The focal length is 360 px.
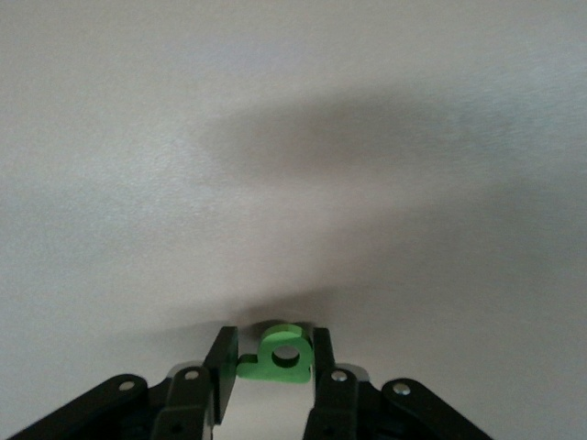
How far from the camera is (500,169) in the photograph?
0.484 ft

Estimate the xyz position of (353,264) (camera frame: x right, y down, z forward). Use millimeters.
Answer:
(25, 18, 156)

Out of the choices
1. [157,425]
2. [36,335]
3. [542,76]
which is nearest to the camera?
[157,425]

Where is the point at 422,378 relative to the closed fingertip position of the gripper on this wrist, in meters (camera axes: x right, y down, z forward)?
(0.069, 0.010, 0.001)

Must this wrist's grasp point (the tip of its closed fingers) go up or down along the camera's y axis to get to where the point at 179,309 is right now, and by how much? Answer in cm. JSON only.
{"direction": "up", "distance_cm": 2.4}

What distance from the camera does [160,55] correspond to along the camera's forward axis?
0.140 metres

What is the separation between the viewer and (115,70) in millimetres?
141

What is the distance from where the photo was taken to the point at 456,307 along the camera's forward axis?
159mm

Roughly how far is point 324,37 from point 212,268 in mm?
106

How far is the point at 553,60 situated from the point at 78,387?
251mm

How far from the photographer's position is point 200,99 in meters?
0.143

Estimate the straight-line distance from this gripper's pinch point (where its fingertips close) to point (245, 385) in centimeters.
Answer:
2.0

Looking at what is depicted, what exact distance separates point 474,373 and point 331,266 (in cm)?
8.6

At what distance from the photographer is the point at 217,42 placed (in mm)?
139

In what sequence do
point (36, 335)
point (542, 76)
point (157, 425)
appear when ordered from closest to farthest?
point (157, 425) < point (542, 76) < point (36, 335)

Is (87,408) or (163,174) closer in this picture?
(87,408)

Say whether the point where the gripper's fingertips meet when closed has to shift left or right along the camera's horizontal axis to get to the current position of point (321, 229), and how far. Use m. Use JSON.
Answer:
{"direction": "right", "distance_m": 0.021}

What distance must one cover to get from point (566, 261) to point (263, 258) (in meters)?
0.133

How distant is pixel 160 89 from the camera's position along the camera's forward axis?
142 mm

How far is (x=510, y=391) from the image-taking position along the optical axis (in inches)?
6.56

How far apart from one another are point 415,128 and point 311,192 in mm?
50

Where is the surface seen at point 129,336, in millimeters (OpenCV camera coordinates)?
(-76, 52, 162)

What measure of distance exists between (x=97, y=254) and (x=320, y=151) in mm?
107

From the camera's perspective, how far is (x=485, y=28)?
137 mm

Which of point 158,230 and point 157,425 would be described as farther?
point 158,230

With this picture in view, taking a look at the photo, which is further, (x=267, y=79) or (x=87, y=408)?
(x=267, y=79)

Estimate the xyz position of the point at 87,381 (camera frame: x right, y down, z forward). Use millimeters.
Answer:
(-99, 75, 167)
